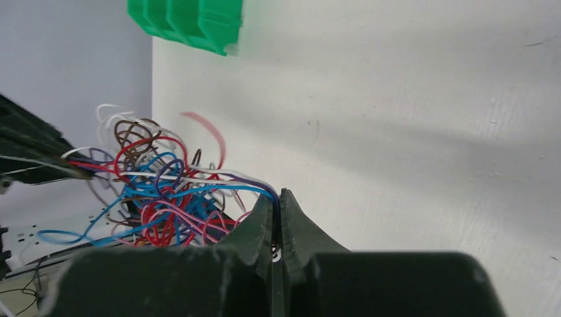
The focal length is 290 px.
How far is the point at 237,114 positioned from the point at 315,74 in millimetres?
190

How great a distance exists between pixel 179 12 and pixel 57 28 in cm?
39.3

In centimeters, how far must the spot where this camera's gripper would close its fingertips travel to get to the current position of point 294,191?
29.5

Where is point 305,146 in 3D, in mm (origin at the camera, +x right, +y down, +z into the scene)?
(40, -17, 415)

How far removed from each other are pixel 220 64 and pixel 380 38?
0.321 metres

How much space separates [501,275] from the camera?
259mm

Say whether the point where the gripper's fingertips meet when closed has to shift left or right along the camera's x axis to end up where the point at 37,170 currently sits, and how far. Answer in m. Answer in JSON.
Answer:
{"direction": "left", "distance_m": 0.214}

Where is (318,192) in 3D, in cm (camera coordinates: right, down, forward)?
(5.8, 5.0, 40.6)

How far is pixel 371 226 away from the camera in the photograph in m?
0.351

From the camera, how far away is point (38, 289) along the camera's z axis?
76.8cm

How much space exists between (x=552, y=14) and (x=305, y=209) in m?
0.331

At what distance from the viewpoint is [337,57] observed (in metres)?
0.360

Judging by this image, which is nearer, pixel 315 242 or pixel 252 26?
pixel 315 242

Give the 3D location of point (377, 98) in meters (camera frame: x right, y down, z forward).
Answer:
(0.115, -0.069, 0.327)

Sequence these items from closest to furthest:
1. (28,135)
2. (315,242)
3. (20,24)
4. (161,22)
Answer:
(315,242), (28,135), (161,22), (20,24)

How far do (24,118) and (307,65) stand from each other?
1.049 ft

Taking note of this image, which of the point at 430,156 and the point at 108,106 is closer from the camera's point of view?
the point at 430,156

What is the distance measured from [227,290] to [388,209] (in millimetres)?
333

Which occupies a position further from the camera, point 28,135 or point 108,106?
point 108,106

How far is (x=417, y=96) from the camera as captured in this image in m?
0.295

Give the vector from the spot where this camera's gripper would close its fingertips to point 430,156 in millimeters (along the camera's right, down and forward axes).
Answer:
(160, -19, 144)

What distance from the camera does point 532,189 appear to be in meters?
0.236

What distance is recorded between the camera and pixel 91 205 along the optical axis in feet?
2.800

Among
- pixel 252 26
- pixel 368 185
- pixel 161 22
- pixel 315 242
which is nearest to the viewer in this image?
pixel 315 242

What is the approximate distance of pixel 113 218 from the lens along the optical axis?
2.009ft

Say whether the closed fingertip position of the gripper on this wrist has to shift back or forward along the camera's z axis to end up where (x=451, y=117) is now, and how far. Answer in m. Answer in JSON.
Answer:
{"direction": "forward", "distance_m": 0.125}

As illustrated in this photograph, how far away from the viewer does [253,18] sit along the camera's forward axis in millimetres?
462
